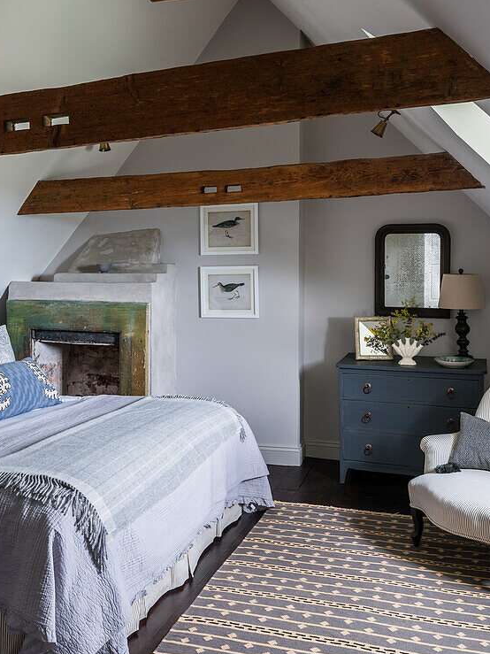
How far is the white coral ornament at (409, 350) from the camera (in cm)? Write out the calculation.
Edges: (391, 345), (423, 345)
Actual size ≈ 21.4 cm
Apparent size = 423 − 391 = 32 px
Focal length ≈ 660 px
Distance = focal length × actual size ÷ apparent size = 660 × 21.4 ÷ 32 = 441.4 cm
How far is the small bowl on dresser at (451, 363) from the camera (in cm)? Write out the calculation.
Edges: (434, 361), (474, 361)
Actual size ≈ 25.9 cm
Apparent size = 474 − 434 = 40 px
Distance = focal length × actual size ÷ apparent size = 660 × 25.9 ÷ 40 = 427.4 cm
